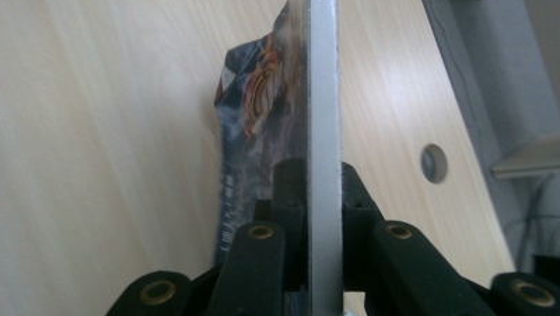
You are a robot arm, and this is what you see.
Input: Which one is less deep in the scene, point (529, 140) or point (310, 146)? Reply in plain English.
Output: Point (310, 146) is nearer.
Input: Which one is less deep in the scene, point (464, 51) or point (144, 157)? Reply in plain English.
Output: Point (144, 157) is nearer.
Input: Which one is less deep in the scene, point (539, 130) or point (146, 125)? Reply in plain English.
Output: Point (146, 125) is nearer.
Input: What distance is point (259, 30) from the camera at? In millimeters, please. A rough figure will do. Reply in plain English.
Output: Depth: 288 mm.
